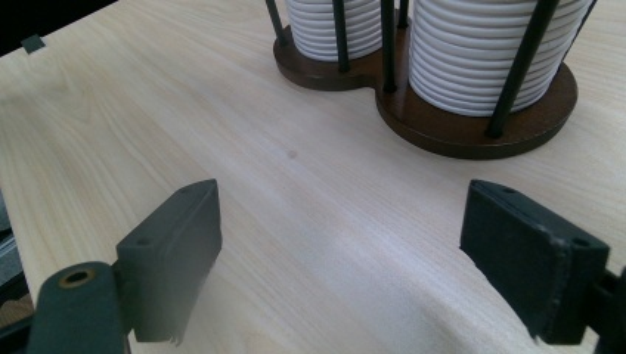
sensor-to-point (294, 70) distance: 226 millimeters.
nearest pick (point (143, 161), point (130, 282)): Point (130, 282).
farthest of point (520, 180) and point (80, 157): Point (80, 157).
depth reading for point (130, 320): 63 millimeters.
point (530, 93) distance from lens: 158 millimeters.
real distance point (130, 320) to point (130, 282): 8 millimeters.
